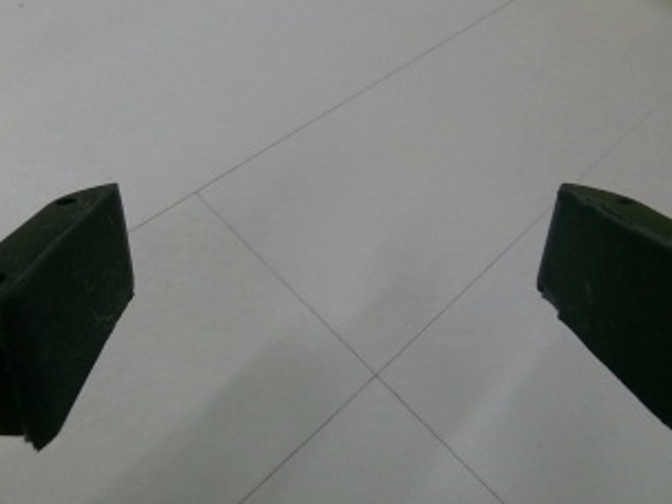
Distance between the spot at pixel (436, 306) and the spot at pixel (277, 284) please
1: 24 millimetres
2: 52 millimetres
2
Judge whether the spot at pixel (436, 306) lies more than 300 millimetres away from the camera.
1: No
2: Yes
1
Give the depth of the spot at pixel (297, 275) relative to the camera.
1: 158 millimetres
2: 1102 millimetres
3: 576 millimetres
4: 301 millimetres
1
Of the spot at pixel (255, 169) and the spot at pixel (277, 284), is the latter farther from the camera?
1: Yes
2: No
2
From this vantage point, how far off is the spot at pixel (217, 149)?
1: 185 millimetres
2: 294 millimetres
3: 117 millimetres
1
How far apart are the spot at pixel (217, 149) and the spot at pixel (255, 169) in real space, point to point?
18 millimetres
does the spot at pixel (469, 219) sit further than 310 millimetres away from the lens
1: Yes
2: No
2
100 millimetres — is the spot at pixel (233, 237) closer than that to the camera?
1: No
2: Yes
1
